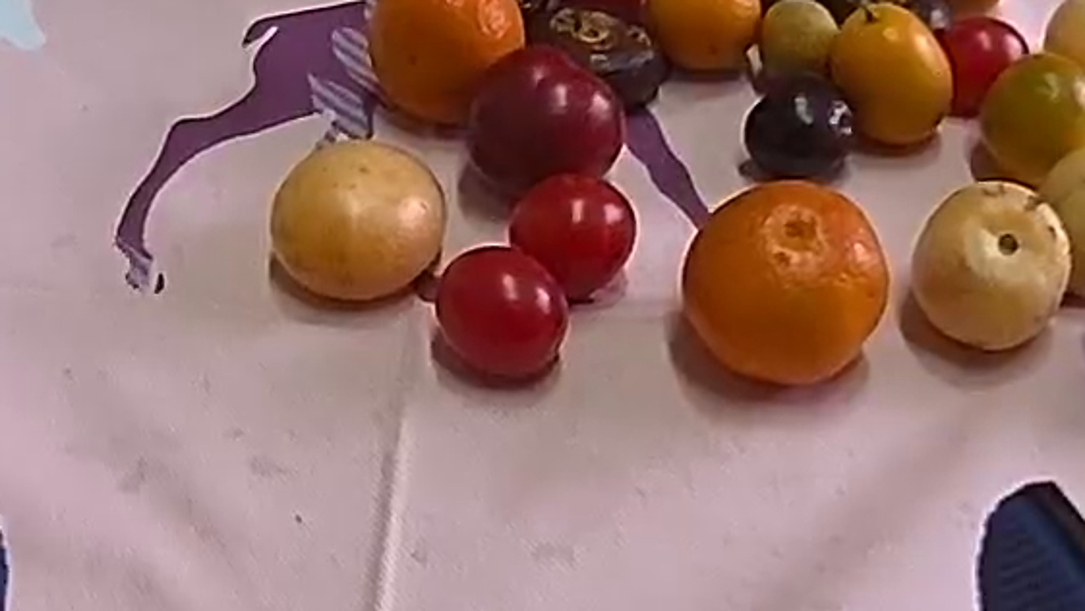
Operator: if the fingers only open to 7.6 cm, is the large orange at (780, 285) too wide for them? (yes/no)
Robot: no
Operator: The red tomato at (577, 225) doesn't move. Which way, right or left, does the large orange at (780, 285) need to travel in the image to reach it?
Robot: left
